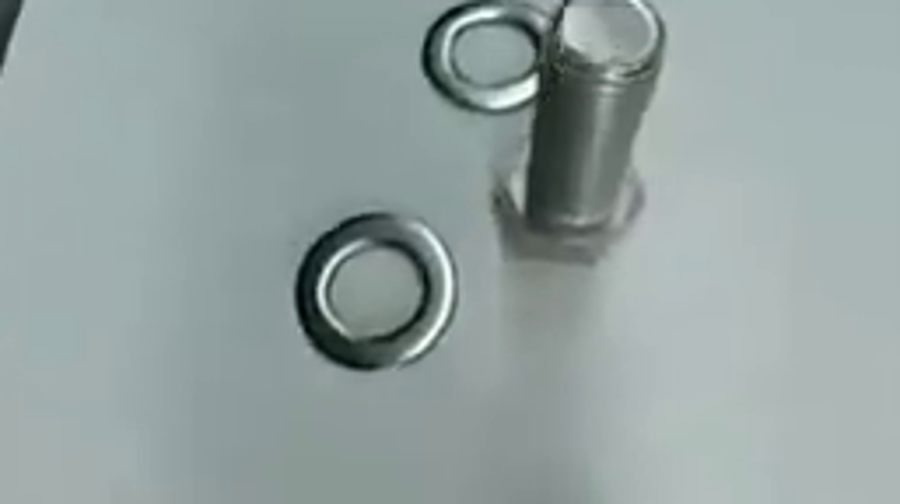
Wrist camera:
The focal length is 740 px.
| the small metal washer seen at <404, 236> width across | 4 cm |
